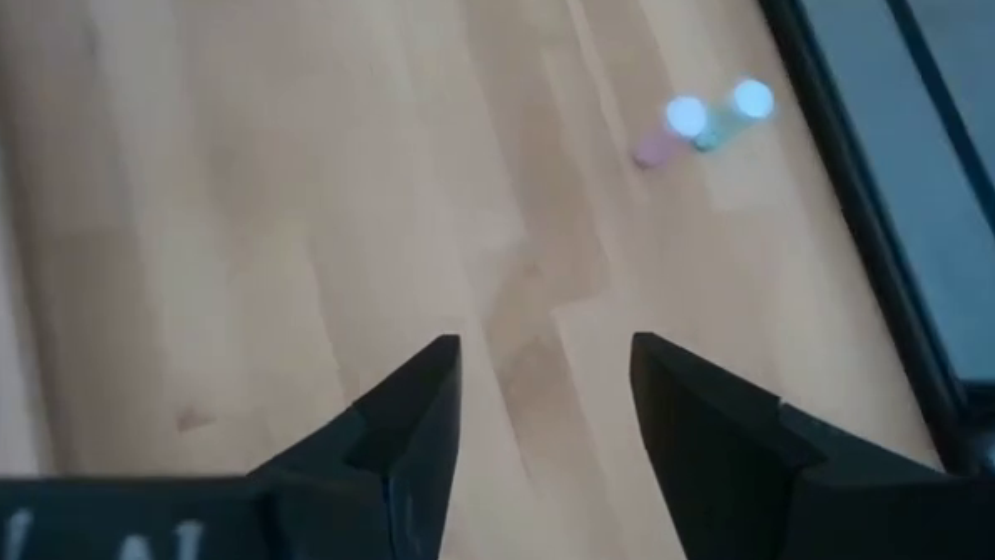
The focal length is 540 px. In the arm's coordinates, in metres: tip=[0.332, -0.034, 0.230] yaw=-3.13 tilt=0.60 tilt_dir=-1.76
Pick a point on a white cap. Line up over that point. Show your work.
White cap: at (684, 111)
Where the gripper would land: (459, 383)
Offset right in the image ≈ 0.132 m
Offset up in the image ≈ 0.164 m
Image right, in the arm's axes = (cos(yaw), sin(yaw)) = (cos(-3.13), sin(-3.13)) = (-1.000, -0.012)
Image up, in the arm's axes = (-sin(yaw), cos(yaw)) = (0.012, -1.000)
Move = offset right × image right + offset up × image up = 0.132 × (-1.000, -0.012) + 0.164 × (0.012, -1.000) = (-0.130, -0.166) m
Target = tip + move = (0.332, -0.034) + (-0.130, -0.166) = (0.202, -0.200) m
Distance to move = √((-0.130)² + (-0.166)²) = 0.211 m
Lined up already (within 0.02 m)? 0.211 ≥ 0.02, so no
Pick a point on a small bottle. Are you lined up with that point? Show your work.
Small bottle: at (748, 107)
Where the gripper would land: (459, 383)
Offset right in the image ≈ 0.175 m
Offset up in the image ≈ 0.171 m
Image right, in the arm's axes = (cos(yaw), sin(yaw)) = (cos(-3.13), sin(-3.13)) = (-1.000, -0.012)
Image up, in the arm's axes = (-sin(yaw), cos(yaw)) = (0.012, -1.000)
Move = offset right × image right + offset up × image up = 0.175 × (-1.000, -0.012) + 0.171 × (0.012, -1.000) = (-0.173, -0.173) m
Target = tip + move = (0.332, -0.034) + (-0.173, -0.173) = (0.159, -0.207) m
Distance to move = √((-0.173)² + (-0.173)²) = 0.245 m
Lined up (within 0.02 m)? 0.245 ≥ 0.02, so no
